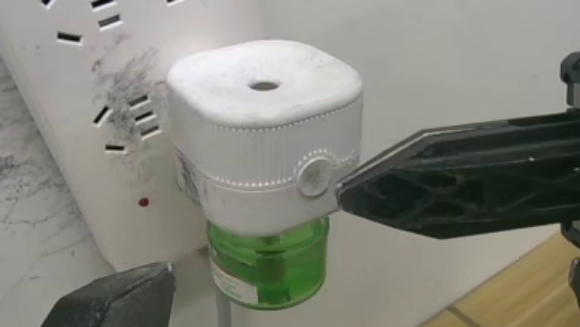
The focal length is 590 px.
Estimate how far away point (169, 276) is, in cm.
10.0
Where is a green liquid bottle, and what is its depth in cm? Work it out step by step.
Pixel: (273, 272)
Edge pixels: (212, 269), (325, 262)
Span in the image = √((325 − 212)² + (269 − 262)²) = 113 px
Actual span ≈ 3.8 cm
Depth = focal length × actual span ÷ span in the image = 590 × 3.8 ÷ 113 = 19.8 cm
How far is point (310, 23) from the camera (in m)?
0.26
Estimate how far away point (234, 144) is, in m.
0.15
